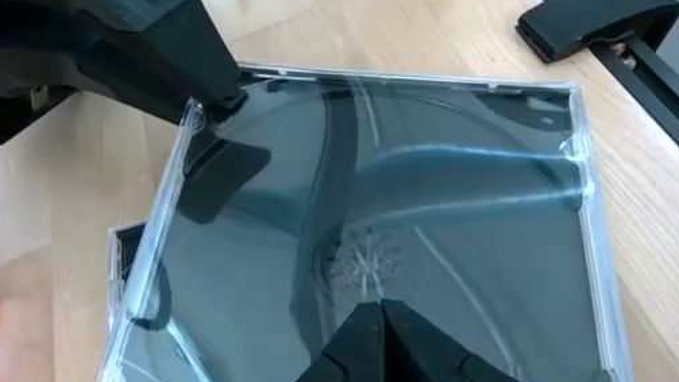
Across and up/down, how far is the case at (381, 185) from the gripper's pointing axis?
right by 4 mm, up by 23 mm
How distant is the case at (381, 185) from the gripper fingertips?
46 mm
